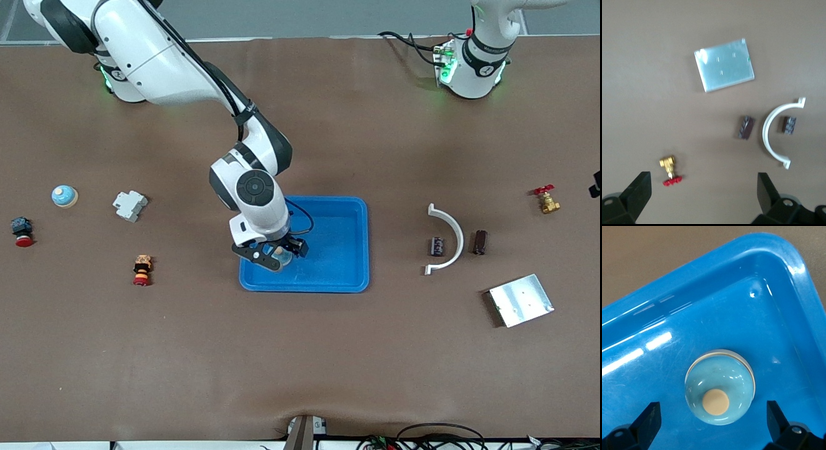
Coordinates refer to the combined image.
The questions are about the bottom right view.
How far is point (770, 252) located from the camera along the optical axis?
12.8cm

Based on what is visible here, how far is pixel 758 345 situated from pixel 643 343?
111 mm

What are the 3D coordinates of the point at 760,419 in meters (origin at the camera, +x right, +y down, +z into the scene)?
(0.046, 0.080, 0.174)

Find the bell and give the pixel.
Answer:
(720,387)

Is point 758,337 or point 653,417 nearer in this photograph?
point 653,417

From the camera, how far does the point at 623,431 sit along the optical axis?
108mm

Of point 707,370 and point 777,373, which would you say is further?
point 777,373

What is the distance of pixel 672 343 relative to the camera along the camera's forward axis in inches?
6.97

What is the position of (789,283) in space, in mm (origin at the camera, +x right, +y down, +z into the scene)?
(57, -41, 132)

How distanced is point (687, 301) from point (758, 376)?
0.316ft

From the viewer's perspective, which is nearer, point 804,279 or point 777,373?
point 804,279

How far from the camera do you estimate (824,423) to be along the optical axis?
6.45 inches

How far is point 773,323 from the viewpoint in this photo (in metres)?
0.161

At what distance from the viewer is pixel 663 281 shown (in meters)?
0.139

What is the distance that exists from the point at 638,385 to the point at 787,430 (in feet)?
0.481

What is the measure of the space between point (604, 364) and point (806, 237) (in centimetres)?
22.7

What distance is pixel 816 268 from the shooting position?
0.504 ft

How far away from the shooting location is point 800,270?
12.7 centimetres
